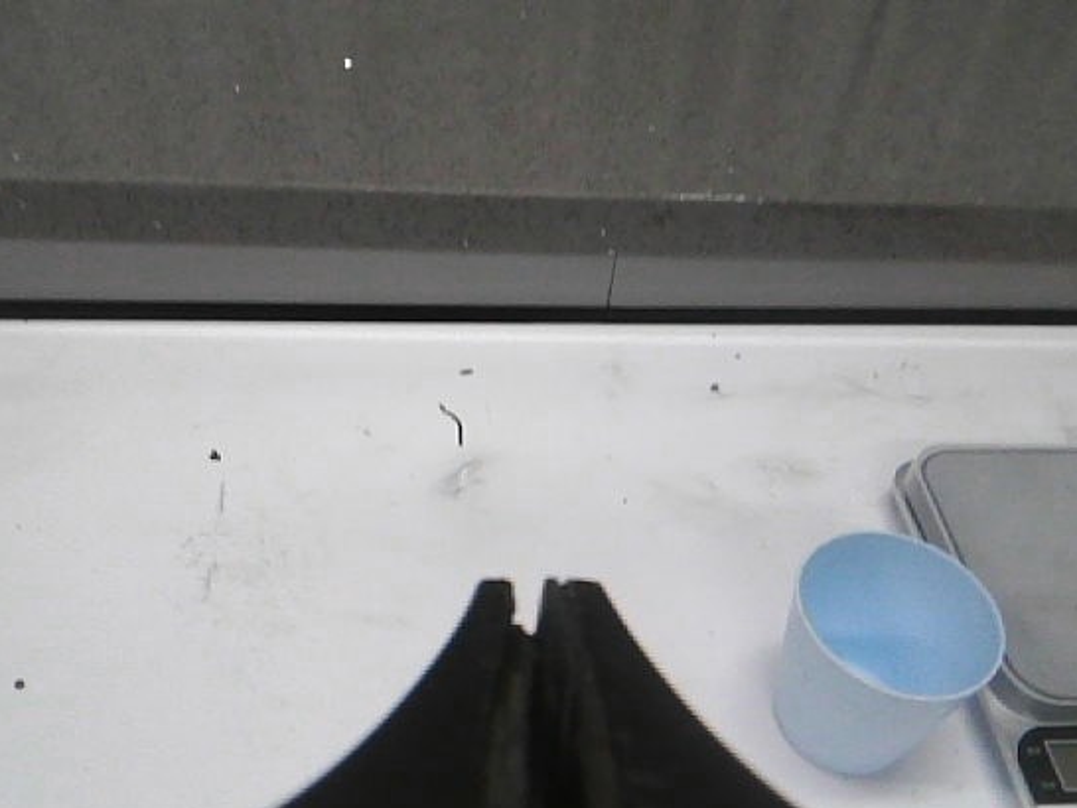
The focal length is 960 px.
Poking the scale @ column 1068, row 531 so it moves away from the image's vertical centre line: left or right side? left
Suppose someone pokes the scale @ column 1068, row 531 so it slides right in the picture; does it go away from the centre or toward the centre of the frame? away from the centre
